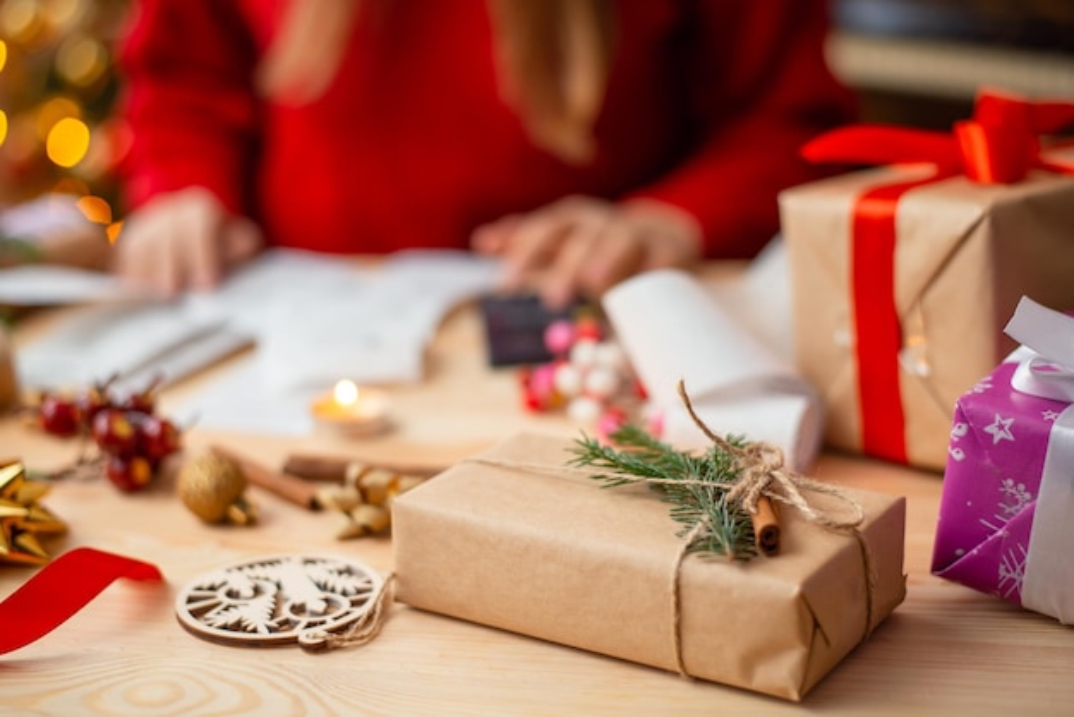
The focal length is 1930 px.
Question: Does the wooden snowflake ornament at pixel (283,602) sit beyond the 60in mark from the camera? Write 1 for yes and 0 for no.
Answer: 0

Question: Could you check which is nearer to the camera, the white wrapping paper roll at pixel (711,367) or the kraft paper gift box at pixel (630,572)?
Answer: kraft paper gift box

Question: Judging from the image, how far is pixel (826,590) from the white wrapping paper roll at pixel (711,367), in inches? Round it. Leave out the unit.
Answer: 9

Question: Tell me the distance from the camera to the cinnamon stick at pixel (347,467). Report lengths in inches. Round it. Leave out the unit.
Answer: 36

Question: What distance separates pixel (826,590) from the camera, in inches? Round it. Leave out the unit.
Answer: 28

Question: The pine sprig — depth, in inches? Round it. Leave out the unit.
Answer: 30

